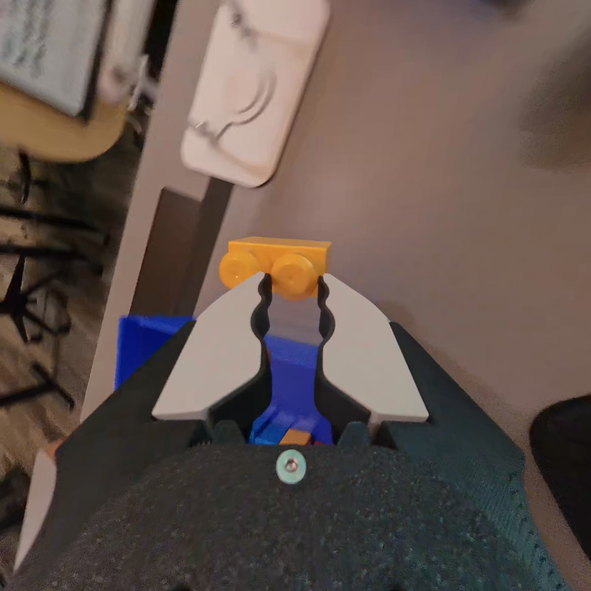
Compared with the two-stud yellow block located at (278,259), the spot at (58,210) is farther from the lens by 1.586m.
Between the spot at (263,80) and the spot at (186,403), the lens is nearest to the spot at (186,403).
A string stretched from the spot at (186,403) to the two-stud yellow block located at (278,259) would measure 0.090m.
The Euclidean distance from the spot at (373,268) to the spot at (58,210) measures 2.326m.
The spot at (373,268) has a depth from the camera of 0.288m.
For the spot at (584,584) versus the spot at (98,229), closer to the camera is the spot at (584,584).
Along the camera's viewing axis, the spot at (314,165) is 0.308m out.
